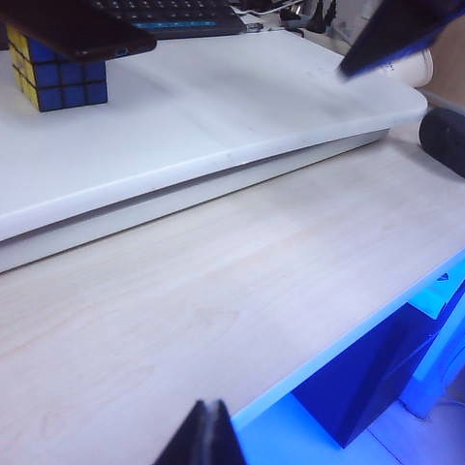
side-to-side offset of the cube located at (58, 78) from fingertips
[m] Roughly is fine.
Roughly 0.15 m left.
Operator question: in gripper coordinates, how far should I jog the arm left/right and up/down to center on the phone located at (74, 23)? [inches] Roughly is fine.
It's 5 in left and 2 in up.
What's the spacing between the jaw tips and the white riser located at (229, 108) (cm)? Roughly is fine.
36 cm in a straight line.
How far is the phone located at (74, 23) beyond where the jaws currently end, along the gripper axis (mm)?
That'd be 295 mm.
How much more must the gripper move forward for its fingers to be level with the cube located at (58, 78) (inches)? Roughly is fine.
That'd be 12 in.
